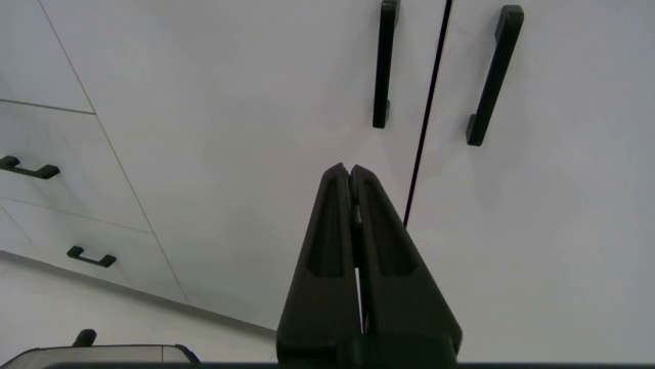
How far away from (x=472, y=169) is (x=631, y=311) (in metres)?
0.23

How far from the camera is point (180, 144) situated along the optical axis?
0.39 metres

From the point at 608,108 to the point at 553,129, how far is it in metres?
0.03

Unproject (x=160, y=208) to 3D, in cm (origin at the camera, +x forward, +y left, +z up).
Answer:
(48.4, 24.5, -3.4)

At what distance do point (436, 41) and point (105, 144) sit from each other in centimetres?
42.0

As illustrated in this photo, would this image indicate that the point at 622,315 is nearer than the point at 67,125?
Yes

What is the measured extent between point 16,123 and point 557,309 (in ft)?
2.40

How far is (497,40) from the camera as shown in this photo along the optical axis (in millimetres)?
189

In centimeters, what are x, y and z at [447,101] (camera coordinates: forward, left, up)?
(24.6, -9.2, 6.3)

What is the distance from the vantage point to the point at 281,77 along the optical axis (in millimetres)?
292

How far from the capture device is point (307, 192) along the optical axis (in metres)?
0.37

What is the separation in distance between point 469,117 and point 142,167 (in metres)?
0.40

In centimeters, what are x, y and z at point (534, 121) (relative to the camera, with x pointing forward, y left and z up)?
(23.5, -15.2, 4.7)

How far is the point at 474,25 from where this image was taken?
0.21 meters

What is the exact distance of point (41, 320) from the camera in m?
0.77

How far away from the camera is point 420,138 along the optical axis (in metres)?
0.28

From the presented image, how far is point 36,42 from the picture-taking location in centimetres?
35.2

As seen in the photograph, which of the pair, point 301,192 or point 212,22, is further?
point 301,192

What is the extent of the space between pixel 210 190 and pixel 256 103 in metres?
0.16

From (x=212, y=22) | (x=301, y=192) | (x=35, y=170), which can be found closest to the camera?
(x=212, y=22)

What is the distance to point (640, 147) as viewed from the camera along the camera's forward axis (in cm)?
22.6

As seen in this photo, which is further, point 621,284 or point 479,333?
point 479,333

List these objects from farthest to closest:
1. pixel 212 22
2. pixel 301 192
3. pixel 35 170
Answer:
1. pixel 35 170
2. pixel 301 192
3. pixel 212 22
